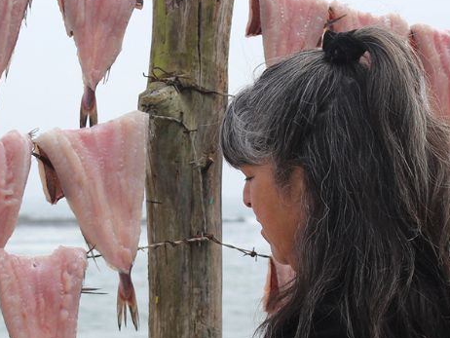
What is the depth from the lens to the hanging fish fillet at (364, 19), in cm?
282.2
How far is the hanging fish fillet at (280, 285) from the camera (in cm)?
276.0
